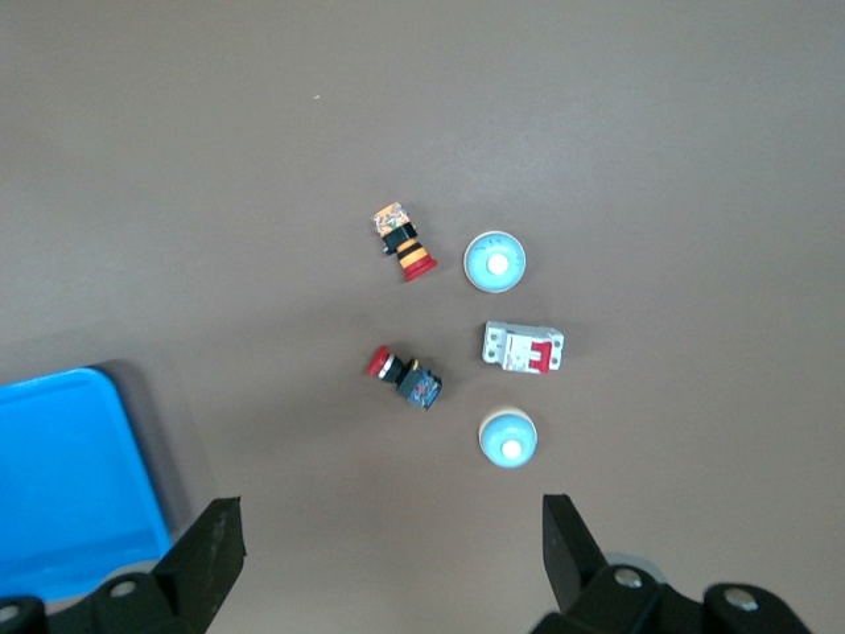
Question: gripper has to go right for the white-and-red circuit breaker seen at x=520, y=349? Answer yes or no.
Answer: yes

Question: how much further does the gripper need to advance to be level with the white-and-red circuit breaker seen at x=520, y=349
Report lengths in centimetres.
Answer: 33.2 cm

